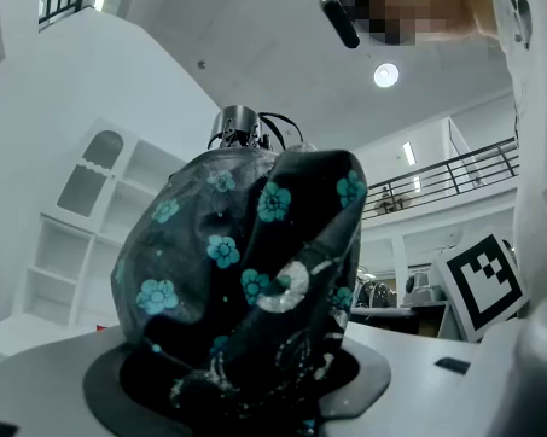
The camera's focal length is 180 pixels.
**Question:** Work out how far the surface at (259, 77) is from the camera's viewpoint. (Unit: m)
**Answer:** Its depth is about 3.357 m.

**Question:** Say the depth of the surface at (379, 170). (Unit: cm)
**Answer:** Somewhere near 433.9 cm.

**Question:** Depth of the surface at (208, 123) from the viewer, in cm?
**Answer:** Depth: 172.5 cm.

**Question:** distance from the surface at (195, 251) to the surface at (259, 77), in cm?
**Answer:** It's about 446.5 cm.

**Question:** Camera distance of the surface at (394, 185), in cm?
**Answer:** 409.4 cm from the camera.

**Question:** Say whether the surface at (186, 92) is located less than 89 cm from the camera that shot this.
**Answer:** No

